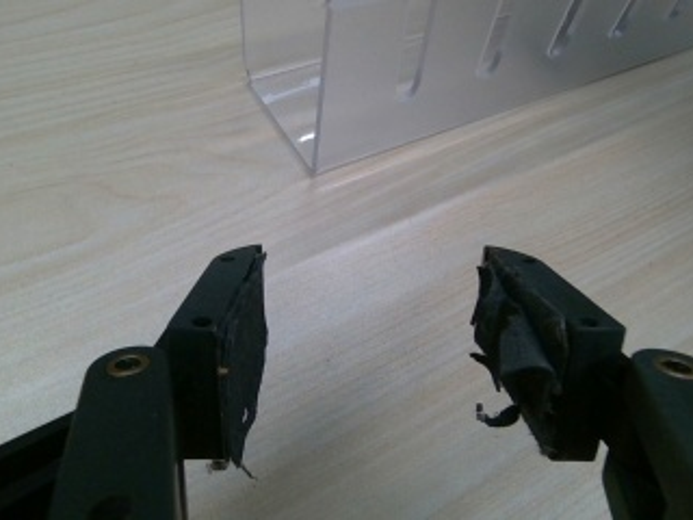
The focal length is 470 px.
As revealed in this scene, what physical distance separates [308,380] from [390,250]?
0.190 feet

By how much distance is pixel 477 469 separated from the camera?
13.6cm

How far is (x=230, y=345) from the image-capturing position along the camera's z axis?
7.5 cm

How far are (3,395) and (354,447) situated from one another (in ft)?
0.33

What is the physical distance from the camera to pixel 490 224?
18.7 cm

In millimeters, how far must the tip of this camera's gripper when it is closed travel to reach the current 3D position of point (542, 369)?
46

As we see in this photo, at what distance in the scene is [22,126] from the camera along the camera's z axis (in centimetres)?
18.5

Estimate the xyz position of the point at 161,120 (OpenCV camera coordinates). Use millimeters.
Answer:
(-78, -59, 197)

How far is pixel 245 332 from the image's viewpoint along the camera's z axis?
0.279 ft

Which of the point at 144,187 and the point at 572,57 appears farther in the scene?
the point at 572,57

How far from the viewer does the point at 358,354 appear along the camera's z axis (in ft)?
0.49

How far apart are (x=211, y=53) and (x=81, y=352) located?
0.508ft

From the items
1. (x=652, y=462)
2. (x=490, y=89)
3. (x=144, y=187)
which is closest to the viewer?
(x=652, y=462)

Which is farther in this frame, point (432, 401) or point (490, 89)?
point (490, 89)

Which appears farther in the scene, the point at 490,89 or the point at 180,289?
the point at 490,89

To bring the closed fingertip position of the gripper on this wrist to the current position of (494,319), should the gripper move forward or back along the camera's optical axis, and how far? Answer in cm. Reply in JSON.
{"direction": "back", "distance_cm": 1.8}

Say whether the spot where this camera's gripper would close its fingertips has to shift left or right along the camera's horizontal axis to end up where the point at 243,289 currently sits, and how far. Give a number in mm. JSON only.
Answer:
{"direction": "left", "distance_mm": 25}

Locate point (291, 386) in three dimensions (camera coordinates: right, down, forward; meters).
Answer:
(-0.017, 0.038, 0.142)

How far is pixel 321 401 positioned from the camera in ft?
0.46

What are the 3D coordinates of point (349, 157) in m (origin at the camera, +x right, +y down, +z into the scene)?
(0.001, -0.042, 0.191)

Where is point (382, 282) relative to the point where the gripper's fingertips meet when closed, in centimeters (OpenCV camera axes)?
(0.6, 0.0, 5.3)

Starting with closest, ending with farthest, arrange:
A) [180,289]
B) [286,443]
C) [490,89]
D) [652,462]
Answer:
[652,462] < [286,443] < [180,289] < [490,89]

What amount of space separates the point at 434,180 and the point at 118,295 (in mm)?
128

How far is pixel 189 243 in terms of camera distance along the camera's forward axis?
16.5 cm

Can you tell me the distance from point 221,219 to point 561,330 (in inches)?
5.08

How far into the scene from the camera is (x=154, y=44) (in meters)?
0.22
